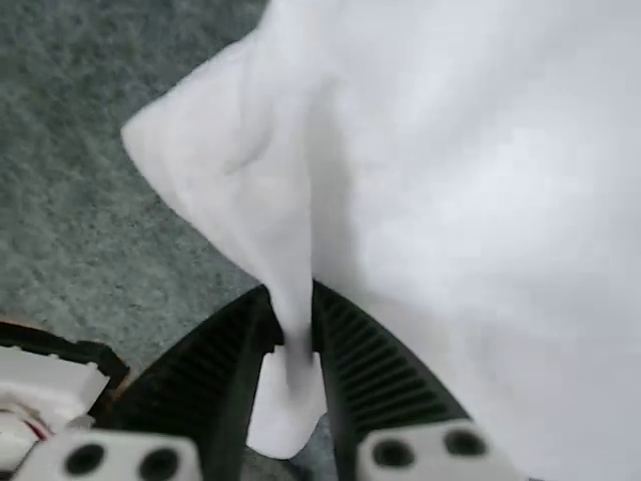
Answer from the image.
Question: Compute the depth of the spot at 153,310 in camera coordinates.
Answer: Close to 5.8 inches.

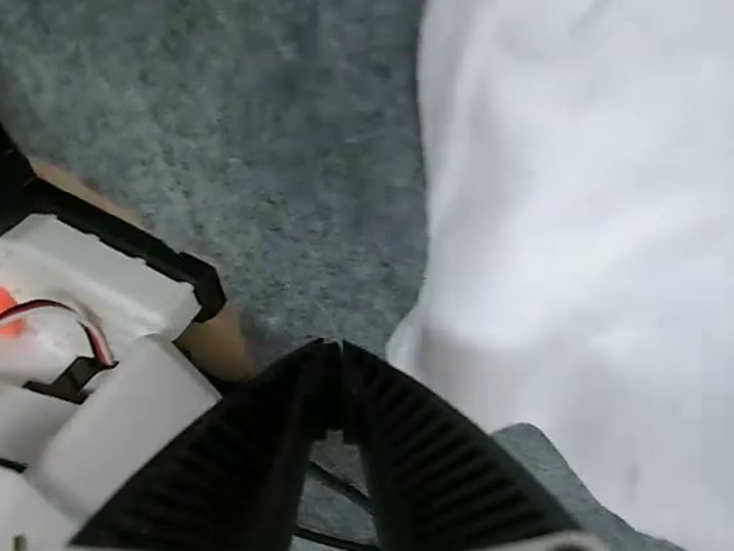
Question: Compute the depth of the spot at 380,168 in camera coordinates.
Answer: Close to 5.6 inches.

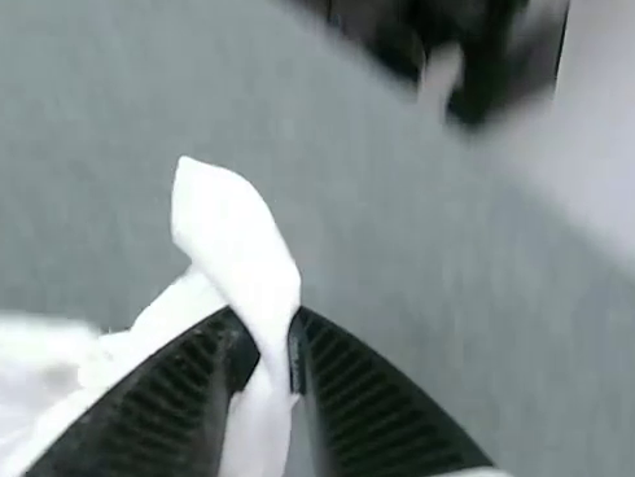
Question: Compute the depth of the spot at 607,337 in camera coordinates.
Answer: Close to 19.2 inches.

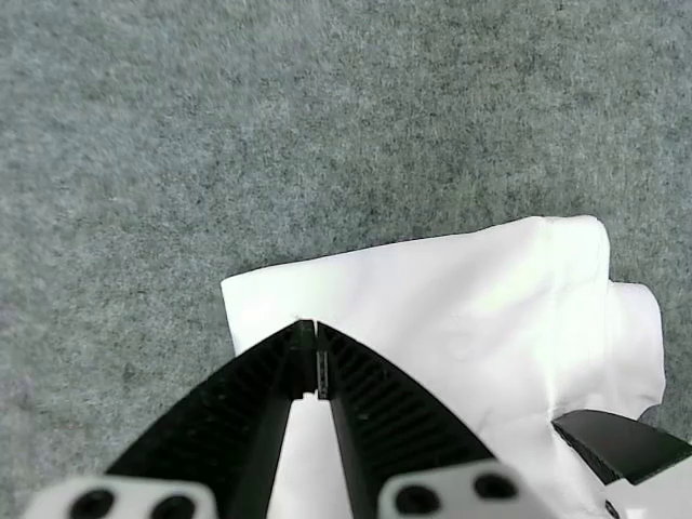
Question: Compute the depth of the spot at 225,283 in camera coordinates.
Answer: Close to 7.5 inches.

